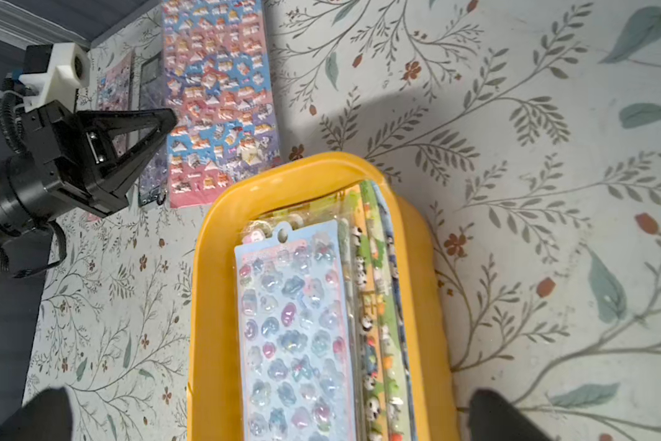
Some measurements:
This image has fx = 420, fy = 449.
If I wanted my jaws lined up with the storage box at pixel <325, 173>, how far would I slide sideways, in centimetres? 3.0 centimetres right
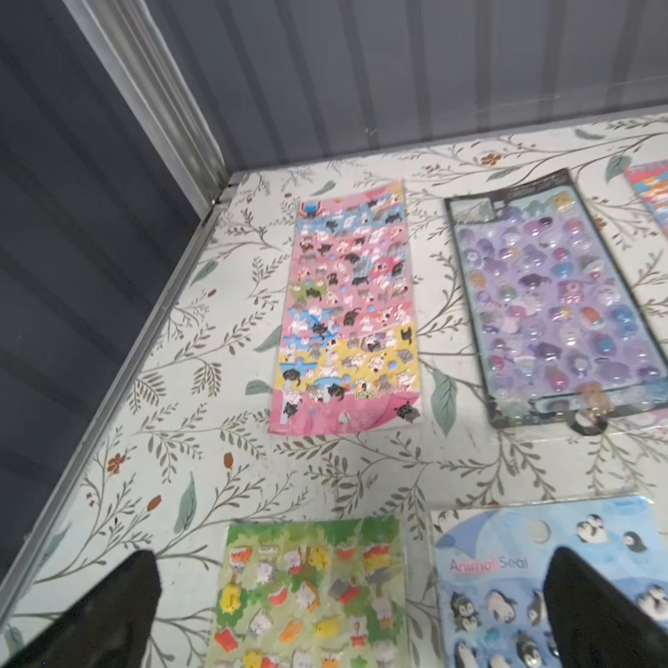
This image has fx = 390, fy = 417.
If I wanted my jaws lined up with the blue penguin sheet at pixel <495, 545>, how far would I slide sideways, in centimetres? 6.8 centimetres right
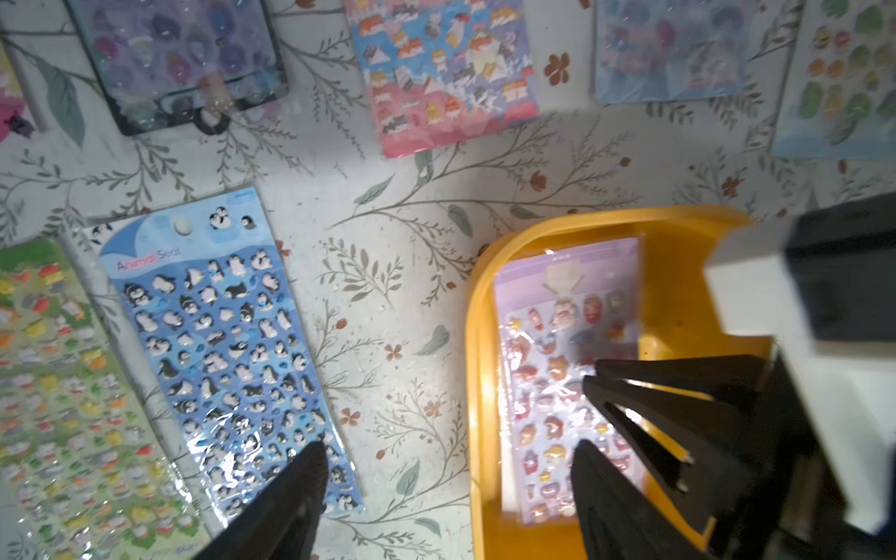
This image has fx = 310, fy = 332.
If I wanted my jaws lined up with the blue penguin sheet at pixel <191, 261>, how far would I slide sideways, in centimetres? 15.3 centimetres left
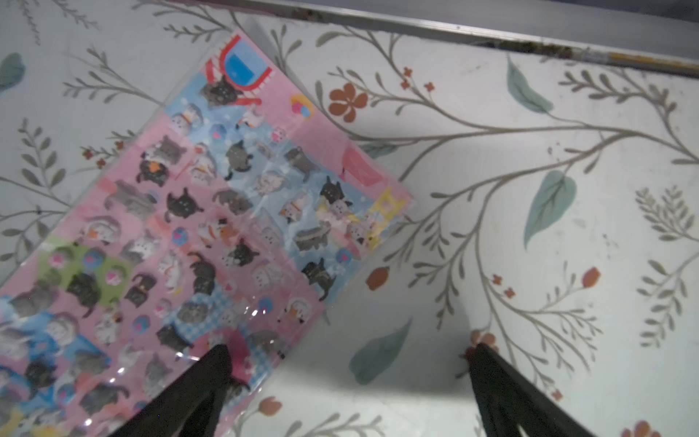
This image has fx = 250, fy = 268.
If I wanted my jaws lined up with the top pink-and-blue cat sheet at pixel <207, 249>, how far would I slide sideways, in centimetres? 5.7 centimetres left
